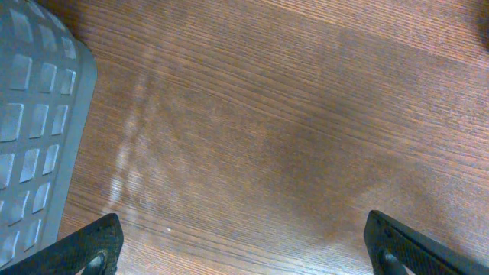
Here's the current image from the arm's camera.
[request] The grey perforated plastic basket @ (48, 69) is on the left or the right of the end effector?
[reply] left
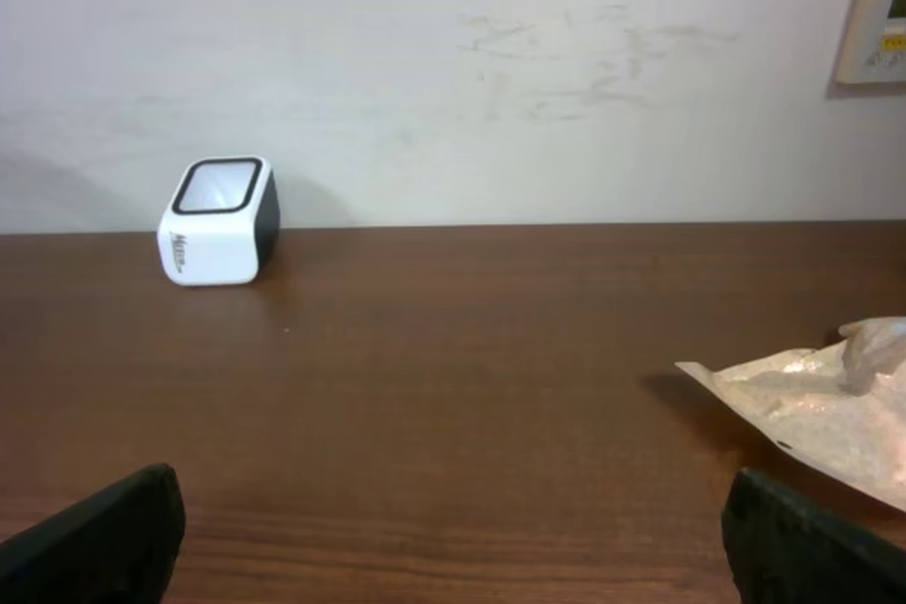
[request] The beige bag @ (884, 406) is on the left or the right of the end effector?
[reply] right
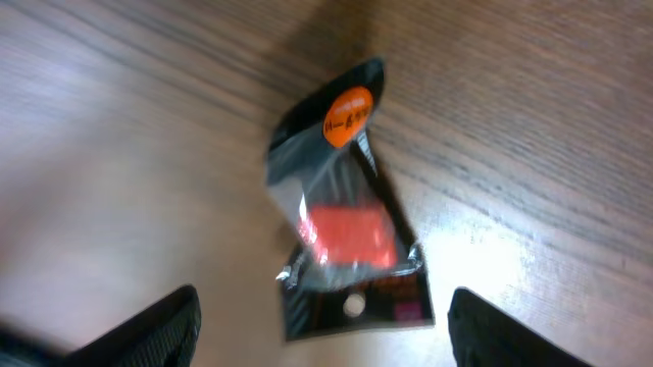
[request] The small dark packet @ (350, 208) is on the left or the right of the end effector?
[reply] right
